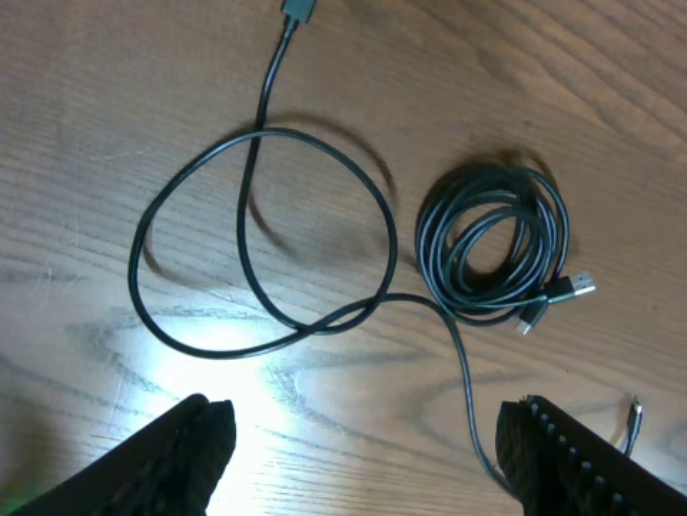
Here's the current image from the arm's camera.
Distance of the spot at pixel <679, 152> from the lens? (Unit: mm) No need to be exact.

Maybe 311 mm.

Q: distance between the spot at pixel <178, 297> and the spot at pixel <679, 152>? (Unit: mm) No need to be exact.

Approximately 347 mm.

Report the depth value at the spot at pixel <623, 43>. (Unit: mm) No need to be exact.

284 mm, roughly.

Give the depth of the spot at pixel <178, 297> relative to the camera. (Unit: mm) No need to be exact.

Close to 278 mm.

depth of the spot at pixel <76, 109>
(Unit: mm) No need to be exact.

Looks like 244 mm.

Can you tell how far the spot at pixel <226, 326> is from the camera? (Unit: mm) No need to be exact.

Close to 287 mm.

